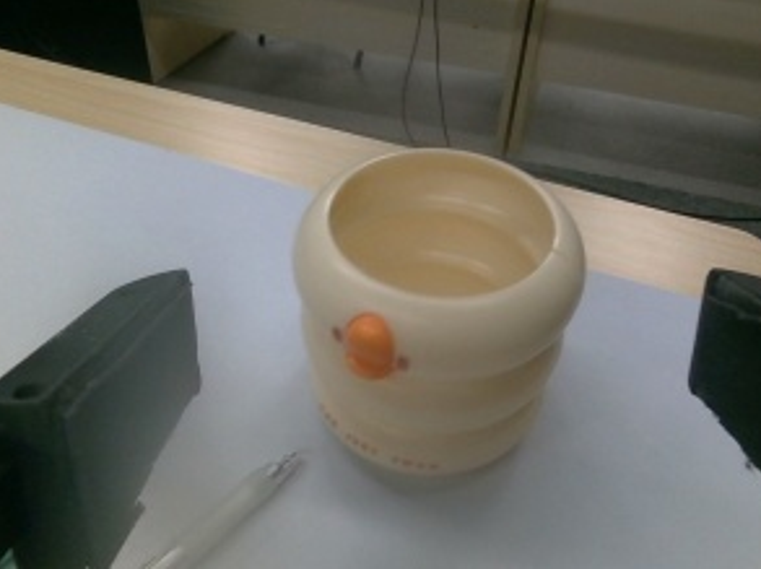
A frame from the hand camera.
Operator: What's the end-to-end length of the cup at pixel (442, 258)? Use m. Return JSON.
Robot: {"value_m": 0.12}
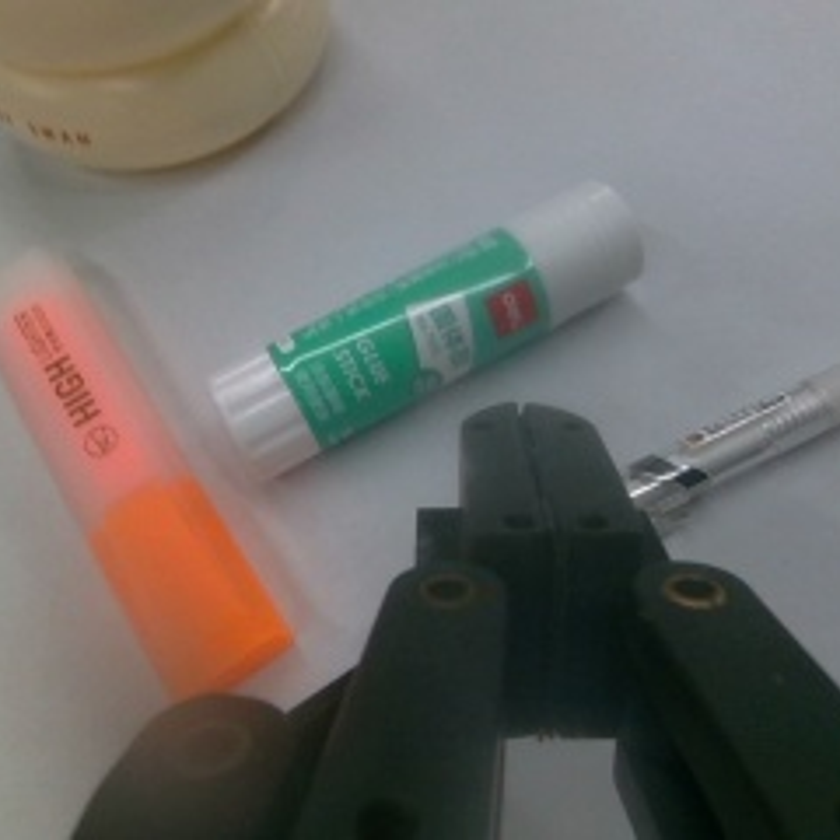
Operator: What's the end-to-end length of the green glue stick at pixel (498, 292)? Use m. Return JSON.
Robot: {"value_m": 0.10}
